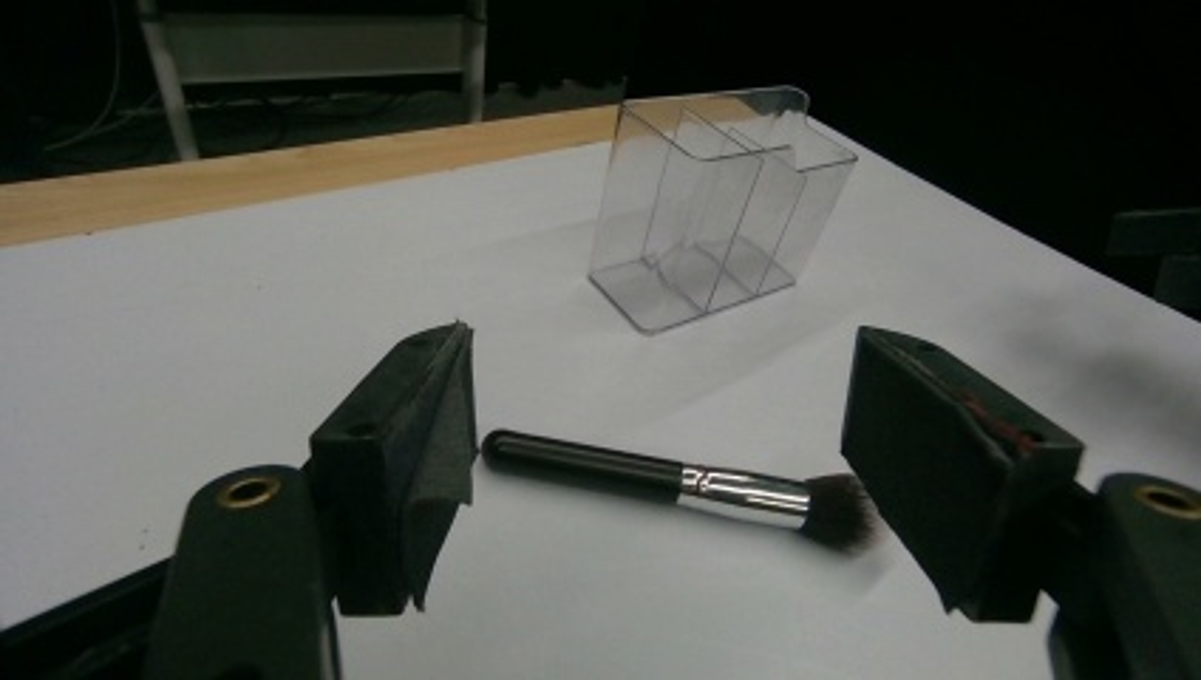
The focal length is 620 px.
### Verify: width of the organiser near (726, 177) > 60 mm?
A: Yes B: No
A: Yes

